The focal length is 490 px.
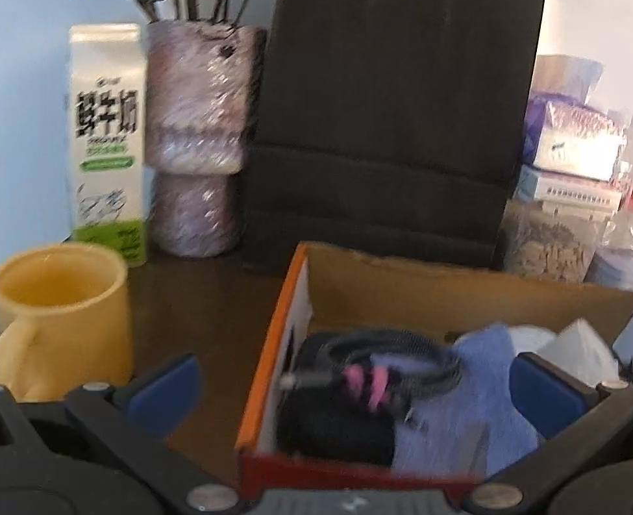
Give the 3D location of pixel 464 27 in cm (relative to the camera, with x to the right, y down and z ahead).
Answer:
(13.4, -21.3, 39.8)

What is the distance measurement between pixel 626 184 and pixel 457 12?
316 mm

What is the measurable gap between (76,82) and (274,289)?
268mm

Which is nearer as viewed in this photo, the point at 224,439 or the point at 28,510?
the point at 28,510

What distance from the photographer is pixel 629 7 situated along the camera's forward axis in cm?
46.1

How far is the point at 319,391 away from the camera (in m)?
0.247

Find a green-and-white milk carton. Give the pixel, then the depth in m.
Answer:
(108, 142), 0.407 m

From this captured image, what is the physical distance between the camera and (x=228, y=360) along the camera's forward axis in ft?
1.169

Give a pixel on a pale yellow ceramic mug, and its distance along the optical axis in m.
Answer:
[62, 317], 0.249 m

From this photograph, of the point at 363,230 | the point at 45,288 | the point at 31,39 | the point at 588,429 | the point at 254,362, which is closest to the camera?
the point at 588,429

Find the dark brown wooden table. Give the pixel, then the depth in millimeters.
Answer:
(191,298), 430 millimeters

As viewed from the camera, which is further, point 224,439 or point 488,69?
point 488,69

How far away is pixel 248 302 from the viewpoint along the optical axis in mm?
438

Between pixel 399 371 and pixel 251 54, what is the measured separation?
33.1cm

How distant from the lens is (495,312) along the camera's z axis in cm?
39.7

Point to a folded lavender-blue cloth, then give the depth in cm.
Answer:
[480,389], 28.0 cm

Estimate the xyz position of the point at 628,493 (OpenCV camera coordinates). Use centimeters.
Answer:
(4.3, 3.4, 5.2)

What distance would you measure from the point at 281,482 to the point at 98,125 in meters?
0.347

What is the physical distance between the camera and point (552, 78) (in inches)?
17.76

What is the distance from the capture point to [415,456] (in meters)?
0.232

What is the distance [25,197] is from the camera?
0.605 m

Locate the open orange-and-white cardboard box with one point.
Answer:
(273, 389)
